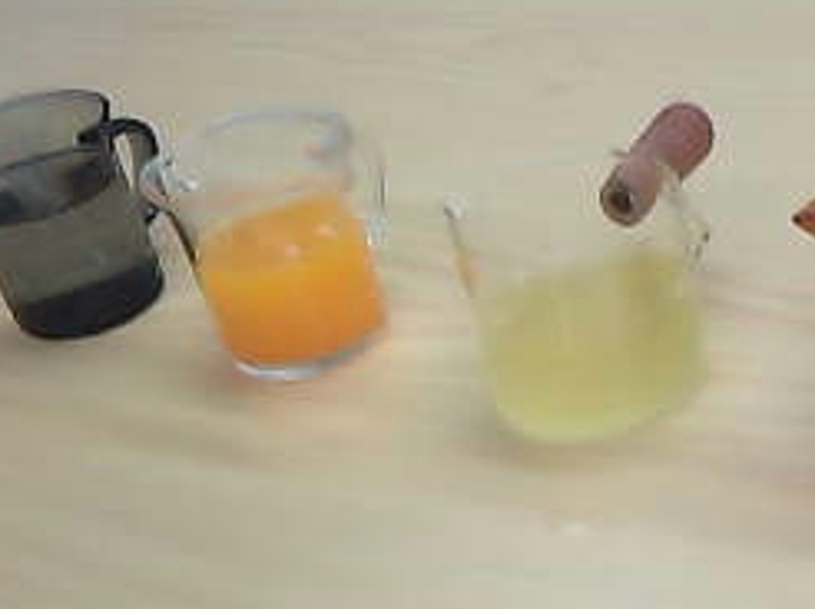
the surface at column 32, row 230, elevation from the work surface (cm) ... 3.8
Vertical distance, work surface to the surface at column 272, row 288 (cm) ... 3.0
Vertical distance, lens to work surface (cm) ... 22.8
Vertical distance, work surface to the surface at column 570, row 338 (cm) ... 2.6
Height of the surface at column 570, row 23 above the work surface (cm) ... 0.0
